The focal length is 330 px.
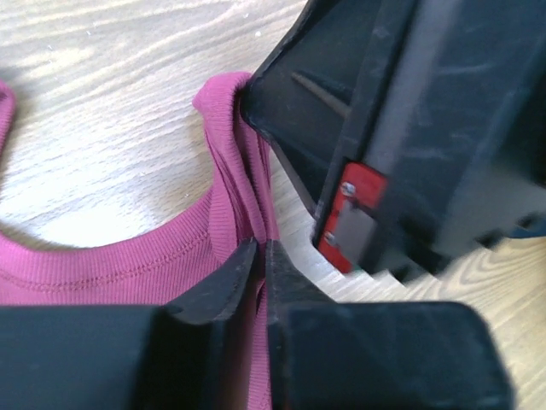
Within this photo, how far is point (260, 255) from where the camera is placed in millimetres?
141

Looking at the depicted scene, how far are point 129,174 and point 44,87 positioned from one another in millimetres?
54

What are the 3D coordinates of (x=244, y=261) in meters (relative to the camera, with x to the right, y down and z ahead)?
(-0.010, 0.017, 0.112)

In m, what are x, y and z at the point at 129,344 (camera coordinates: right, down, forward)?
(-0.014, 0.013, 0.032)

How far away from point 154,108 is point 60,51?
0.05 meters

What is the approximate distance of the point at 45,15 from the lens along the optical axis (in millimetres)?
153

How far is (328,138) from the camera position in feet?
0.29

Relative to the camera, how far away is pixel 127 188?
162 millimetres

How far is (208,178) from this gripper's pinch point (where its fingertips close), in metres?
0.05

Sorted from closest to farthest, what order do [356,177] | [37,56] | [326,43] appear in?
1. [356,177]
2. [326,43]
3. [37,56]

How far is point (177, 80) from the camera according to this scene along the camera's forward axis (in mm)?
169

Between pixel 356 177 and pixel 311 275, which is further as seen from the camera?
pixel 311 275

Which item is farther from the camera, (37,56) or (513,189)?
(37,56)

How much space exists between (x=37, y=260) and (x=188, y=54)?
4.74 inches

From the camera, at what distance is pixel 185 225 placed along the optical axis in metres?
0.17

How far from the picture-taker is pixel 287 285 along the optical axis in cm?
9.1

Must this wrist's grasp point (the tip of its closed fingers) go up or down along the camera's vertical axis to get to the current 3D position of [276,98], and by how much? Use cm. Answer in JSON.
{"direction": "up", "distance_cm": 5.2}

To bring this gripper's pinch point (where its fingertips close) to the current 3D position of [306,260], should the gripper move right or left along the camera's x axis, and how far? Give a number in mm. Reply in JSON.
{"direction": "right", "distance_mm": 23}

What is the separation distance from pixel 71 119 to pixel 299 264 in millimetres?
135

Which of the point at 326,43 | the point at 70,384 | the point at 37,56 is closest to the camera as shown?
the point at 70,384

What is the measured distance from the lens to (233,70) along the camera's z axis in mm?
176

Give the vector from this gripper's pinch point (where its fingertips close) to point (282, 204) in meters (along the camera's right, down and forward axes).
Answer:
(0.010, -0.019, 0.034)

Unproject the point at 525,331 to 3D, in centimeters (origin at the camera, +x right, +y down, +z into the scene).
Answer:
(17.5, 8.5, 23.1)

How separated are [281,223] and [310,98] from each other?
0.10 m

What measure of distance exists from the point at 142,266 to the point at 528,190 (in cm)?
15.2

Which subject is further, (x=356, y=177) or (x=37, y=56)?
(x=37, y=56)

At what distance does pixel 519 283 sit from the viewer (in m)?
0.23
